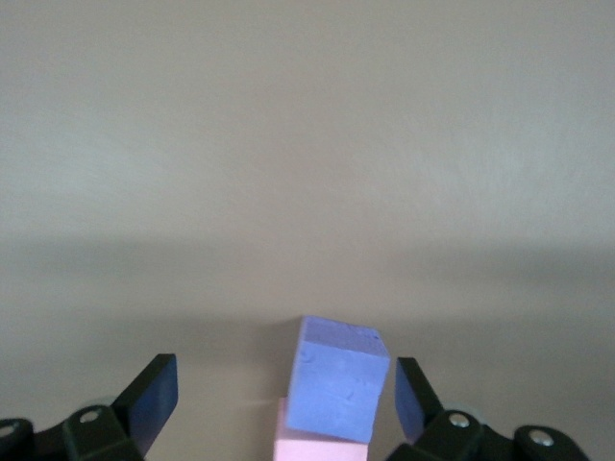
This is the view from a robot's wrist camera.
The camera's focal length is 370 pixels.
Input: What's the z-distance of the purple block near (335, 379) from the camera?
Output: The purple block near (335, 379) sits about 23.8 cm away.
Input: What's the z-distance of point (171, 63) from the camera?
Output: Point (171, 63) sits about 28.7 cm away.
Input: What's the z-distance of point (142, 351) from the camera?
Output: Point (142, 351) sits about 30.2 cm away.
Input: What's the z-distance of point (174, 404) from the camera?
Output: Point (174, 404) sits about 15.0 cm away.
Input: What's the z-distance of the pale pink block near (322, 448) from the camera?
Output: The pale pink block near (322, 448) sits about 24.5 cm away.
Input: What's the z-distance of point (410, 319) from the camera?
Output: Point (410, 319) sits about 29.9 cm away.
